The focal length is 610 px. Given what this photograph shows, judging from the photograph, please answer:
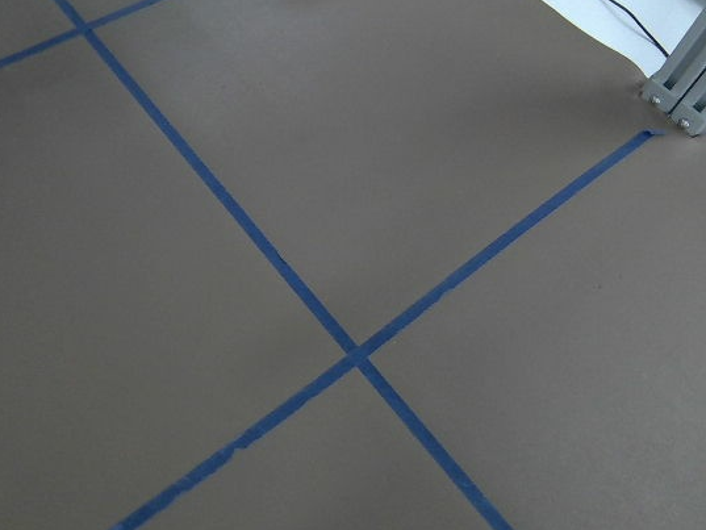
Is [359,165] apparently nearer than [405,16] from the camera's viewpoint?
Yes

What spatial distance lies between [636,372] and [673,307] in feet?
0.221

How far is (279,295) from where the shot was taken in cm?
44.4

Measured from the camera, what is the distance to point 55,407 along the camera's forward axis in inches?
15.33

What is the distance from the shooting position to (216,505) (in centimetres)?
37.2

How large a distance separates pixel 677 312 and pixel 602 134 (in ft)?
0.566

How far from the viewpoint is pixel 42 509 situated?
360 mm

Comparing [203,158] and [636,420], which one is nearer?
[636,420]

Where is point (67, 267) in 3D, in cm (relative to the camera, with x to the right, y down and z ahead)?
(-20.8, 0.2, 43.7)

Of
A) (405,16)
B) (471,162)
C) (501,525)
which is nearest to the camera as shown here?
(501,525)

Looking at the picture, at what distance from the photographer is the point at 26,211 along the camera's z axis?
17.95 inches

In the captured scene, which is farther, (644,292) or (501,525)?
(644,292)

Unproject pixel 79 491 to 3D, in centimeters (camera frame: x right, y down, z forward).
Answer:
(-16.7, 13.9, 36.7)

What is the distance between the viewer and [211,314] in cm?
43.1

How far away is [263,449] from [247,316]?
9.4 centimetres

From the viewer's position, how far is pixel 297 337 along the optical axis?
1.410ft

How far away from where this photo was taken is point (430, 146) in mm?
524

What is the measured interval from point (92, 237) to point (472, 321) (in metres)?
0.290

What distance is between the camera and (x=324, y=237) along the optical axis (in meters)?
0.471

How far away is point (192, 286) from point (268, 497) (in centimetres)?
15.8

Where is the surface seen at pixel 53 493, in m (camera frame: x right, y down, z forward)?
(-0.183, 0.140, 0.365)

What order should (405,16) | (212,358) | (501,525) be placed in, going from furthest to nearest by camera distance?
1. (405,16)
2. (212,358)
3. (501,525)

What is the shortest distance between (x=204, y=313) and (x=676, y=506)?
0.339m
